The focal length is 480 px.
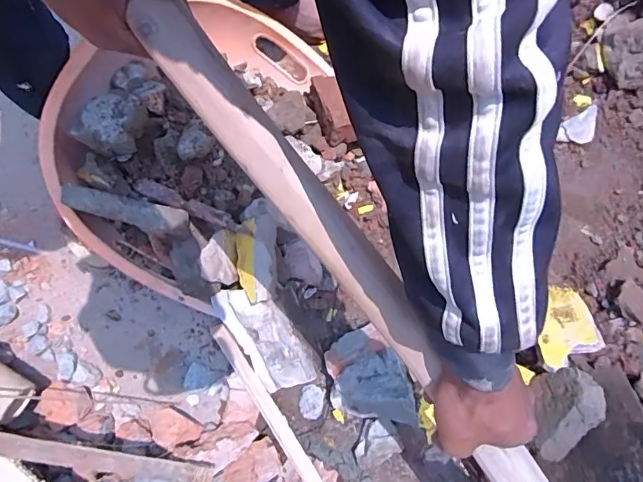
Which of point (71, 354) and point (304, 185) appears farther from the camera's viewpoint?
point (71, 354)

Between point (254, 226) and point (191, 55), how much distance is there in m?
0.311

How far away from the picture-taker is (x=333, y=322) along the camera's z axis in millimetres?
659

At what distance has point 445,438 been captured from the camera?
1.067ft

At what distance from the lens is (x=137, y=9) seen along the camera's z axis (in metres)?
0.270

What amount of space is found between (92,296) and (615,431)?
674 millimetres

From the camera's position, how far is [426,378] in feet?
1.136

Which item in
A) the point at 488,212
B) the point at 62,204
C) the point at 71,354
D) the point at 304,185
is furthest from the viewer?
the point at 71,354

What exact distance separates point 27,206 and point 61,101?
200 millimetres

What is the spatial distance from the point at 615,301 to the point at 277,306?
1.518 feet

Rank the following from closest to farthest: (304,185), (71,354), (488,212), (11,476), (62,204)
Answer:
1. (488,212)
2. (304,185)
3. (11,476)
4. (62,204)
5. (71,354)

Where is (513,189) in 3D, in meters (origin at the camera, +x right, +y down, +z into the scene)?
(0.077, -0.021, 0.191)

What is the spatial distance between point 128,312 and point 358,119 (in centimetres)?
56.0

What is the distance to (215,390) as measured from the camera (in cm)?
60.3

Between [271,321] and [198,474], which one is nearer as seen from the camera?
[198,474]

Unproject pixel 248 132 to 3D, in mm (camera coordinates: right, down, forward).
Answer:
(-44, -65, 288)

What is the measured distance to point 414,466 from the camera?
60.1 cm

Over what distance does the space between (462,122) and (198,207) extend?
46.1 centimetres

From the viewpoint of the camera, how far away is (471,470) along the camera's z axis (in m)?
0.562

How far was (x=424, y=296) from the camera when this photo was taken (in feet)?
0.846

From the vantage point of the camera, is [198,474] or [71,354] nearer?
[198,474]

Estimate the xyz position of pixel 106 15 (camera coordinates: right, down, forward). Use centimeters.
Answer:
(-11.9, -12.5, 26.5)

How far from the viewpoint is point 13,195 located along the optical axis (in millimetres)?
711
